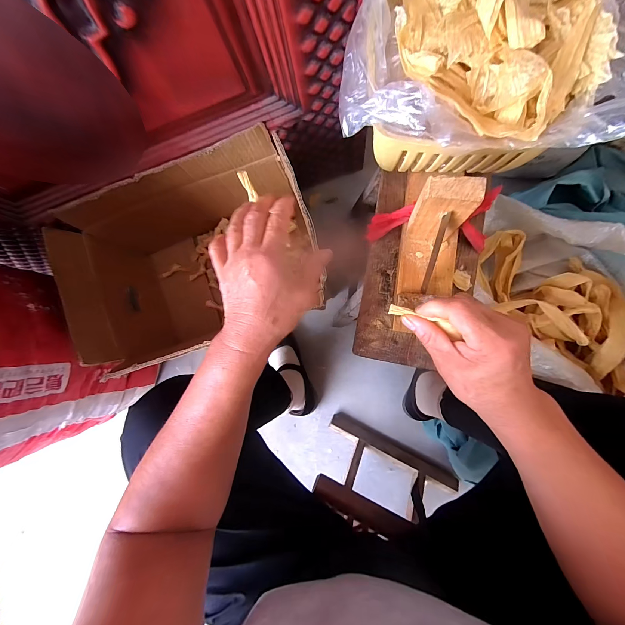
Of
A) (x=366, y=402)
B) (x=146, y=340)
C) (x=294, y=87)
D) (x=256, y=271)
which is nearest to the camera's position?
(x=256, y=271)

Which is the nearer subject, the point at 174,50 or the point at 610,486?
the point at 610,486

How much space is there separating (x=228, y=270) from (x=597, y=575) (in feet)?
1.279

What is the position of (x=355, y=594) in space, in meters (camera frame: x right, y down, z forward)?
(0.036, 0.238, 0.236)

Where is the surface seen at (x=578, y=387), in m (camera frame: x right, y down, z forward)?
(0.368, 0.103, 0.386)

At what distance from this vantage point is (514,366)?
0.687 feet

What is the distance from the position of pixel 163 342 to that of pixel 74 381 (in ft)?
0.601

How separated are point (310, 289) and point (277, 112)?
364 mm

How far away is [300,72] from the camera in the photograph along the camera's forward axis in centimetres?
38.6

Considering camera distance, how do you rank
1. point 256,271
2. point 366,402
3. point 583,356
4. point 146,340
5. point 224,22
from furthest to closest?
point 366,402, point 146,340, point 583,356, point 224,22, point 256,271

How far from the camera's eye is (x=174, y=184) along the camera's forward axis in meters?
0.536

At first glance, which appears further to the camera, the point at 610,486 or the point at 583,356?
the point at 583,356

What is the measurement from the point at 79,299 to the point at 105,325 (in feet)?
0.203

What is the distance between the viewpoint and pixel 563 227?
1.325 feet

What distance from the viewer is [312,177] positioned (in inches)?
26.27

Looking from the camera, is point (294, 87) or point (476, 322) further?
point (294, 87)

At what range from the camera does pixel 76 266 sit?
0.530 metres

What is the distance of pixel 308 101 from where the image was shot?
44.1 cm

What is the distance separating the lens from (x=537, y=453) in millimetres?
223

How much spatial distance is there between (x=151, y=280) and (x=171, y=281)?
57 millimetres

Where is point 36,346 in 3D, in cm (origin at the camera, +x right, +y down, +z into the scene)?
(-45.3, 5.6, 45.8)

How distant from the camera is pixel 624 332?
0.380 m

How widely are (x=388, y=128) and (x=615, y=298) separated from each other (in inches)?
16.97
